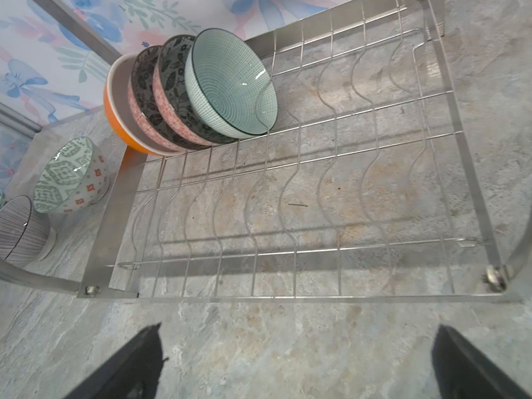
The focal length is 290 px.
Query: If the image were mirrored left to right before planning, on which side, right or left, would the orange bowl located at (115, 92) appear?
Result: right
Query: Suppose the orange bowl located at (115, 92) and a cup placed at the exact middle of the image trade positions. Which way does the cup travel, left or right?
Result: left
